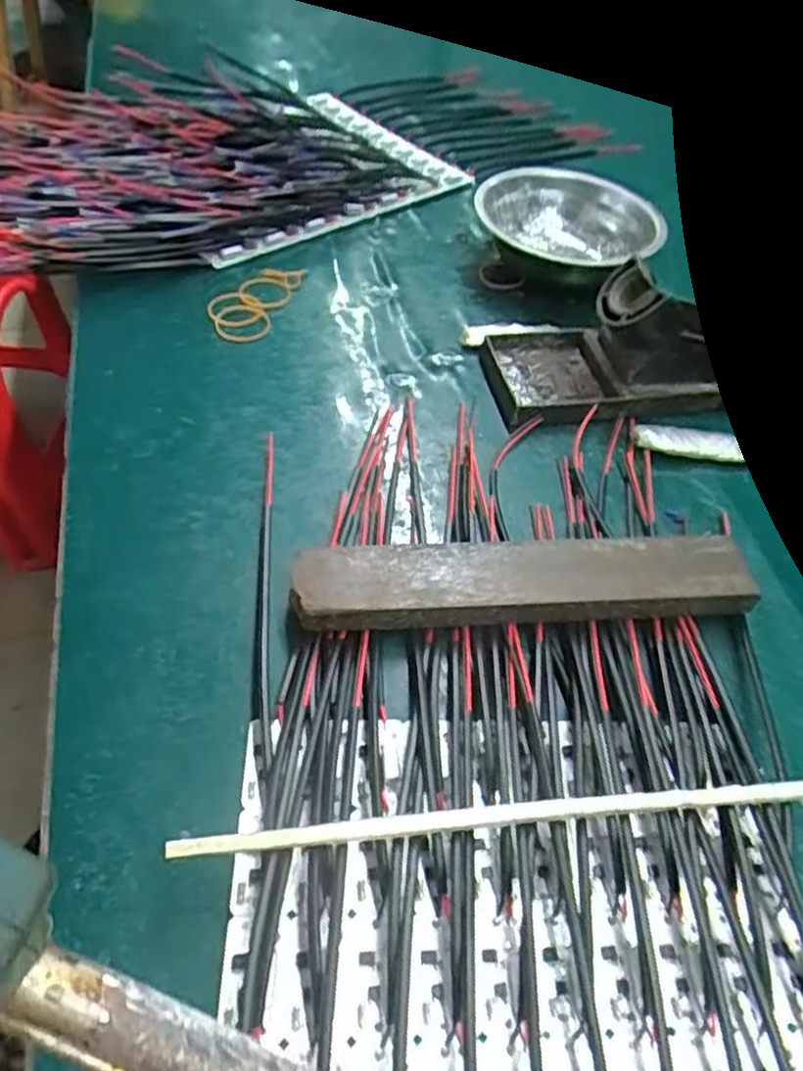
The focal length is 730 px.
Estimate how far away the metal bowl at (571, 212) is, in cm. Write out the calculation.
Edges: (473, 202), (668, 235)
Actual span ~ 14.0 cm
Apparent span = sqrt((668 - 473)**2 + (235 - 202)**2) = 198 px
Distance from the camera = focal length * actual span / apparent span = 730 * 14.0 / 198 = 51.6 cm
